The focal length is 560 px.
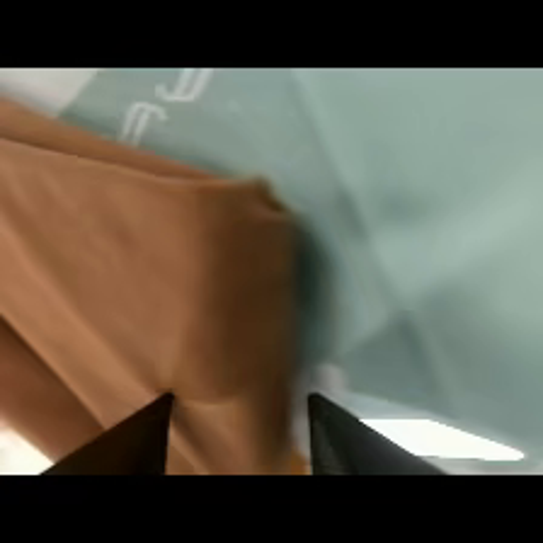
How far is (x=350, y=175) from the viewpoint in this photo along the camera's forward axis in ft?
0.447

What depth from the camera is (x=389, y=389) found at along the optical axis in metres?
0.161

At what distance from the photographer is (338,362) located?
0.170 meters

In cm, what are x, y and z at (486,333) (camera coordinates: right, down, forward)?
(5.9, 0.7, 13.0)

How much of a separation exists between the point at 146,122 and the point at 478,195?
108 millimetres

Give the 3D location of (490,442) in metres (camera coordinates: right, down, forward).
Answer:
(0.066, 0.036, 0.144)

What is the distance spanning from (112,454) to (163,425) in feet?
0.110

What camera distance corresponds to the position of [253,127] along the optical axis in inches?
5.92

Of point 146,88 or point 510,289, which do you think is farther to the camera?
point 146,88

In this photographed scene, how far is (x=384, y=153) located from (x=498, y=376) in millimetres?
60

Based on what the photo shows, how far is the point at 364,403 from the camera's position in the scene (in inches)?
6.70

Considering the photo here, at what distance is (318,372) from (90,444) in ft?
0.241

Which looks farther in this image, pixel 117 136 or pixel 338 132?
pixel 117 136

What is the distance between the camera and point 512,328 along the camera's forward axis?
0.410 feet

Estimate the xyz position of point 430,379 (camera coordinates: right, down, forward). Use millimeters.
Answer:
(52, 21, 148)

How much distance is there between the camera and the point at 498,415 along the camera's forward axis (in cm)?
13.8

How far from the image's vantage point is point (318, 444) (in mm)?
178

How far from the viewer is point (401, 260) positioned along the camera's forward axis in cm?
13.8

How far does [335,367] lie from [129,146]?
0.097 metres

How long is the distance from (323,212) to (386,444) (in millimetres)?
64

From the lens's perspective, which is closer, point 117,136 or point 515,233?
point 515,233
